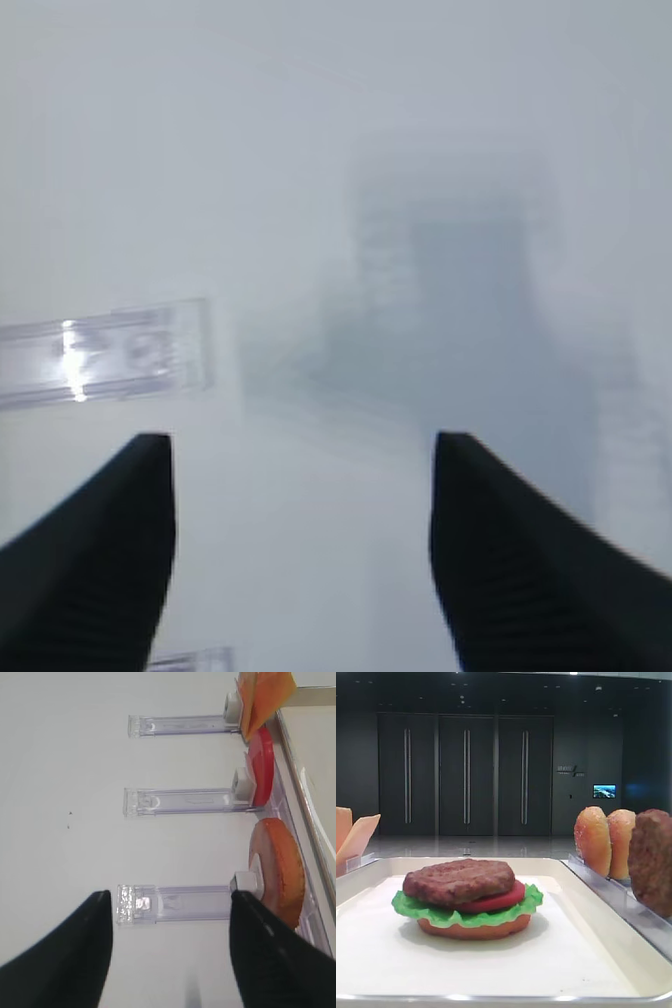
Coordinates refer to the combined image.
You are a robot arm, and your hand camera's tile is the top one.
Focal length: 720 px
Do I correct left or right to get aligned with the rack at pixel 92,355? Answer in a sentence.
For alignment with the rack at pixel 92,355, the direction of travel is left.

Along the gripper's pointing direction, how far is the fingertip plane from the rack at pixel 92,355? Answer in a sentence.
The forward offset of the rack at pixel 92,355 from the gripper's fingertips along the gripper's axis is 172 mm.

